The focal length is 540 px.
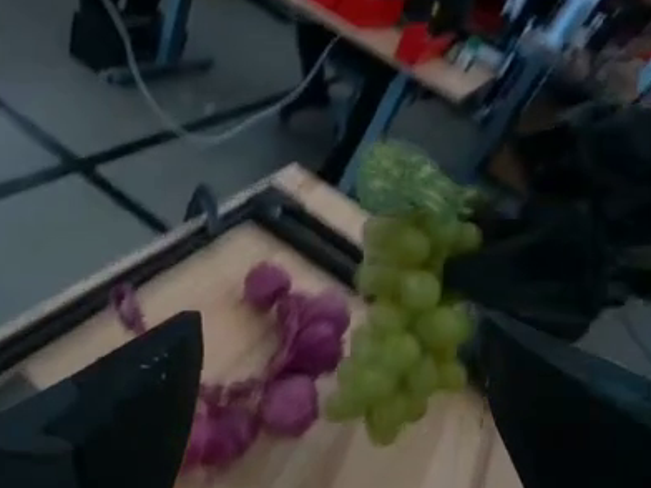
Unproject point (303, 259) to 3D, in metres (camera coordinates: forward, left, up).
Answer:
(0.707, 0.030, -0.021)

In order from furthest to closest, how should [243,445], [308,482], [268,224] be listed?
[268,224] > [308,482] > [243,445]

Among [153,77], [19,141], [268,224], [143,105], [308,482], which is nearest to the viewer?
[308,482]

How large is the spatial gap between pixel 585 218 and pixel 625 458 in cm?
21.7

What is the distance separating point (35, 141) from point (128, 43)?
88.3 cm

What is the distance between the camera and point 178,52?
298.2 cm

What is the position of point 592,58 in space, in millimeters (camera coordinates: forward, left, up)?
(1995, -968, 674)

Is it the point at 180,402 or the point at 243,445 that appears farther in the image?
the point at 243,445

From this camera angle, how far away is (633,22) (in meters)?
2.173

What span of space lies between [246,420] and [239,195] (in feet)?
1.217

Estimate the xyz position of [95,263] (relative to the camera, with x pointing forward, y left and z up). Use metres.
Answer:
(1.683, 0.736, -0.061)

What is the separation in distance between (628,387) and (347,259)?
65.1 centimetres

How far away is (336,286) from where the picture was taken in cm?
69.3

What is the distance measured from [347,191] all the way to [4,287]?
1.560 m

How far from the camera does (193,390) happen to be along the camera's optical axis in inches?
3.84

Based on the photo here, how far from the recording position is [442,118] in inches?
146.38

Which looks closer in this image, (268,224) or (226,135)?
(268,224)

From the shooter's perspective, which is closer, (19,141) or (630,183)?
(630,183)

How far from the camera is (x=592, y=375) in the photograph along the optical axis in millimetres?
79

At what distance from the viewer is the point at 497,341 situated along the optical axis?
0.330ft

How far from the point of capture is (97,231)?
1.801 meters

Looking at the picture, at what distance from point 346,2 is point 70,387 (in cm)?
224.2

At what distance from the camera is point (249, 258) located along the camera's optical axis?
66.4 centimetres
